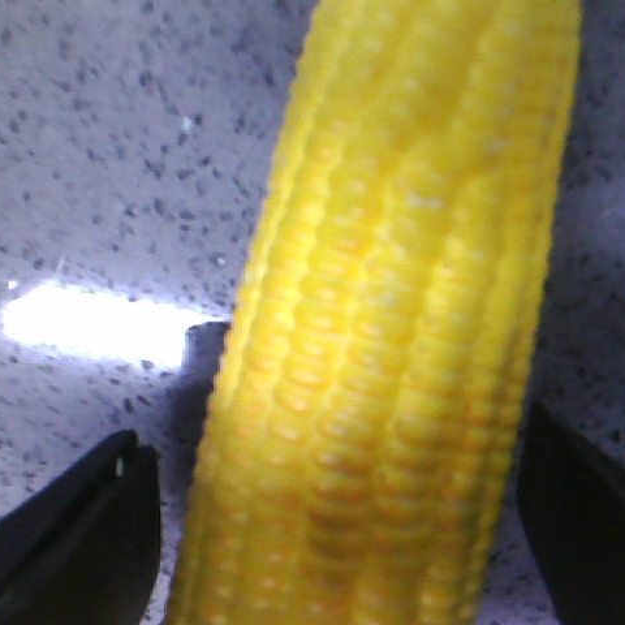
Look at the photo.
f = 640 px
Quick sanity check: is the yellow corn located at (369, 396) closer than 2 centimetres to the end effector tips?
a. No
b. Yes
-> a.
